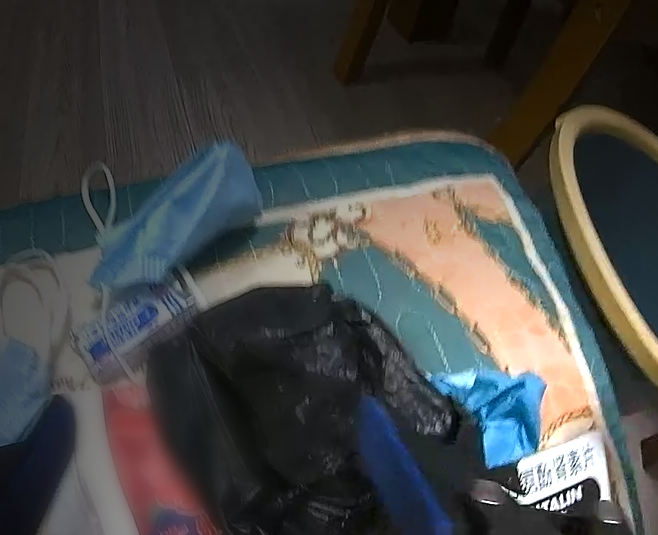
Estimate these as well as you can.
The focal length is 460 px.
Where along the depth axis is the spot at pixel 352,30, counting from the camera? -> roughly 63.6 centimeters
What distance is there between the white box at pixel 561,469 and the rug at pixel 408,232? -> roughly 15.1 centimeters
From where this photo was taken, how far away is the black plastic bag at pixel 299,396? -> roughly 14.4 centimeters
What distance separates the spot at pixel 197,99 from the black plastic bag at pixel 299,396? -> roughly 57.6 centimeters
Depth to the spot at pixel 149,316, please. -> roughly 19.0 centimeters
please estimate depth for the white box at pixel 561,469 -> roughly 18.6 centimeters
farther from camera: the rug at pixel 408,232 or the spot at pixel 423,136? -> the spot at pixel 423,136
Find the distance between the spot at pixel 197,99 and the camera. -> roughly 61.2 centimeters
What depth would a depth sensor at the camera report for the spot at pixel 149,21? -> roughly 70.8 centimeters
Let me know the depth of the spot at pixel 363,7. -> roughly 59.9 centimeters
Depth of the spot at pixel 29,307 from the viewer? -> roughly 18.4 centimeters
